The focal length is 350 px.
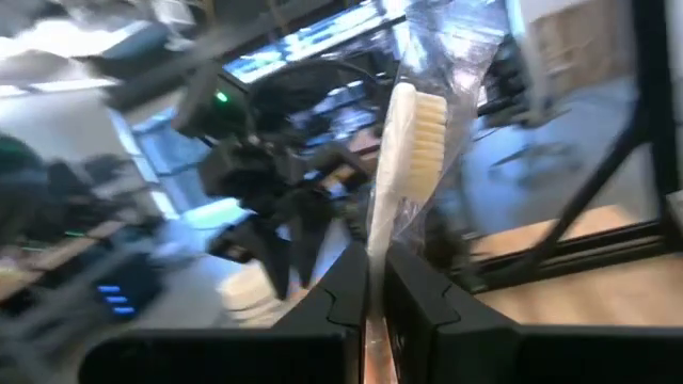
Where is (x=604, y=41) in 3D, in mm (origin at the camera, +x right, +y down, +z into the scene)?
(2941, -1738, 3851)

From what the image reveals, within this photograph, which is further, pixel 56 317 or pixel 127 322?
pixel 127 322

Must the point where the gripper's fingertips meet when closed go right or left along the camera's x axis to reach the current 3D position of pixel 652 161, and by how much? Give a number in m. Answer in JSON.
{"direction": "right", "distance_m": 0.451}

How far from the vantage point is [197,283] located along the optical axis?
3425 mm

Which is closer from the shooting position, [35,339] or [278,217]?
[278,217]

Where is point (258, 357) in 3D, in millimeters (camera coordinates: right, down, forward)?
(-9, 17, 35)

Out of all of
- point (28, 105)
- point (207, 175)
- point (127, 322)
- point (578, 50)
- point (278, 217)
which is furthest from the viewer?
point (578, 50)

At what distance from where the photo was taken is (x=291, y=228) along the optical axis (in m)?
0.294

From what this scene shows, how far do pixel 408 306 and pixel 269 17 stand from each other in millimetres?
4893

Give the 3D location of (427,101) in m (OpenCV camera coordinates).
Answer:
(0.026, -0.029, 0.107)

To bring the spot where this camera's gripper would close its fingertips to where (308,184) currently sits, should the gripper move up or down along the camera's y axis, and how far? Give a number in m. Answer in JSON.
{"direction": "up", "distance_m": 0.029}

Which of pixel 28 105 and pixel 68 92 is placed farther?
pixel 68 92

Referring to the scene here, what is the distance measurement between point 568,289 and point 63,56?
5.063m

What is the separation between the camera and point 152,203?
438.5cm

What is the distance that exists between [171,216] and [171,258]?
0.613m

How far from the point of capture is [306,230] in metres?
0.298

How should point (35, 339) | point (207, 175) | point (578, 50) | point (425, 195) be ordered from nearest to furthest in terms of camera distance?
point (425, 195)
point (207, 175)
point (35, 339)
point (578, 50)

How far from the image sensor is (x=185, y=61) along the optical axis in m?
4.625

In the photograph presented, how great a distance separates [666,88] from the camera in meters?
0.467

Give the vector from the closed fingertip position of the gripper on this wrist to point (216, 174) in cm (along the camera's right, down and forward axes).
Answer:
(-11.8, -3.7, 18.4)

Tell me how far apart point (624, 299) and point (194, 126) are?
0.626 metres

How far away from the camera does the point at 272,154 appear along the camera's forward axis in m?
0.315

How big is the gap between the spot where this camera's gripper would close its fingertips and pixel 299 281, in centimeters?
18.3

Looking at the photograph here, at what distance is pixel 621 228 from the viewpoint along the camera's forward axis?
614 millimetres

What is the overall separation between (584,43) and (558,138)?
156.3cm

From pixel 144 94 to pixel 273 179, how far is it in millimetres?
5393

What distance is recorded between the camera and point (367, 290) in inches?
3.22
